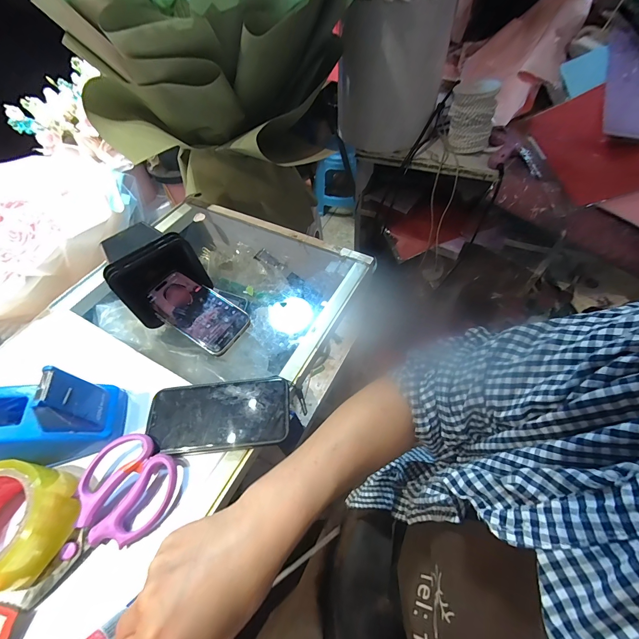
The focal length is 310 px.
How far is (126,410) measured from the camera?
1.240ft

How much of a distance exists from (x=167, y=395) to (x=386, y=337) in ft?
2.600

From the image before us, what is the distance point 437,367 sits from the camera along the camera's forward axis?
0.305 metres

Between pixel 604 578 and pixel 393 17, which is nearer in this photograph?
pixel 604 578

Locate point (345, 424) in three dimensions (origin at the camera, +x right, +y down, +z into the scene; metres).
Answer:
(0.024, 0.096, 0.283)

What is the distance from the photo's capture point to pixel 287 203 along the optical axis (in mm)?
738

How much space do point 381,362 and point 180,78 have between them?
90.6cm

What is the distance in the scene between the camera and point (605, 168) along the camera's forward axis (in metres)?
0.606

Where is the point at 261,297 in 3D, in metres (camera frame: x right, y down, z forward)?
(-0.101, -0.038, 0.541)

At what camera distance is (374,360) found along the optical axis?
42.39 inches

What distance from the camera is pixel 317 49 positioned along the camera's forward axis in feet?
1.660

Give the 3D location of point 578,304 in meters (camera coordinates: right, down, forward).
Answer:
(0.748, -0.044, 0.899)

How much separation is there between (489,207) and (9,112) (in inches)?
56.64

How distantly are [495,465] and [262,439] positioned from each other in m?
0.220

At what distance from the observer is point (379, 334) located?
105.3 cm

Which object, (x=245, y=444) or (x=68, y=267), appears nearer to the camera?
(x=245, y=444)

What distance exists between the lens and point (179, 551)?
19.9cm

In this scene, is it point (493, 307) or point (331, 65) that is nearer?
point (331, 65)

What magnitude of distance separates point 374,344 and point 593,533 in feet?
2.955

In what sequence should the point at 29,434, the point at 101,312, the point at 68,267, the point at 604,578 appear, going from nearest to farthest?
the point at 604,578 < the point at 29,434 < the point at 101,312 < the point at 68,267

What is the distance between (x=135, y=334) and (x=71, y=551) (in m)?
0.275

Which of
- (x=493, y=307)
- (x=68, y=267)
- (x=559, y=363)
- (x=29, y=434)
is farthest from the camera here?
(x=493, y=307)

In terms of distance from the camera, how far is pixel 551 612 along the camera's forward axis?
156 mm
